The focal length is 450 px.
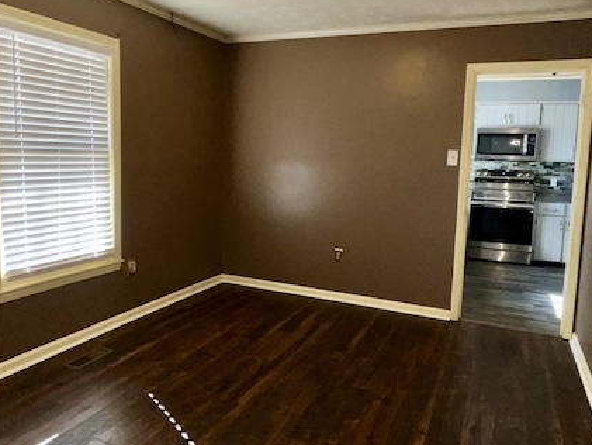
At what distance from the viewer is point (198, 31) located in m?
3.93

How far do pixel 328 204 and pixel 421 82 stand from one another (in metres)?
1.36

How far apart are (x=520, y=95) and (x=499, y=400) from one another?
4.36 metres

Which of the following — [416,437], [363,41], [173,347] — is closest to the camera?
[416,437]

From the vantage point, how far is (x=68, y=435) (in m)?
2.23

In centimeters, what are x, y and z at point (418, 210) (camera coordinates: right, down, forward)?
(106, -11, 379)

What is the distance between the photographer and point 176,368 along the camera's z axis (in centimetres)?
289

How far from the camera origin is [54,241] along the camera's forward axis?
296 centimetres

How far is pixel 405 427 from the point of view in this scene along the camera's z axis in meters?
2.30

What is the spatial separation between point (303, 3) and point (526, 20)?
171 centimetres

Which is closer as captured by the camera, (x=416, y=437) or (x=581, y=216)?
(x=416, y=437)

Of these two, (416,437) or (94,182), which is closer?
(416,437)

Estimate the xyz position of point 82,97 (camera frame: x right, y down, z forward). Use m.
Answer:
(-1.42, -0.84, 3.02)

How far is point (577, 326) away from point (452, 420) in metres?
1.55

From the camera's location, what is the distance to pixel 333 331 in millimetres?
3492

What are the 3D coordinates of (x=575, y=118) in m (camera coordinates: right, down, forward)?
(3.50, -1.29, 5.33)

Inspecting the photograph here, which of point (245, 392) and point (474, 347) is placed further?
point (474, 347)

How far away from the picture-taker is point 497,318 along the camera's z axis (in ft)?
12.4

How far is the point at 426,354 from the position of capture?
3119 mm

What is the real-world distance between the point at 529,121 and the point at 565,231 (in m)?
1.47

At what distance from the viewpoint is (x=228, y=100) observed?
4.44 meters

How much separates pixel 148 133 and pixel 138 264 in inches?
41.1

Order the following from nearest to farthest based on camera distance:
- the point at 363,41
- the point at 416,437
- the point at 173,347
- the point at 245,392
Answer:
1. the point at 416,437
2. the point at 245,392
3. the point at 173,347
4. the point at 363,41
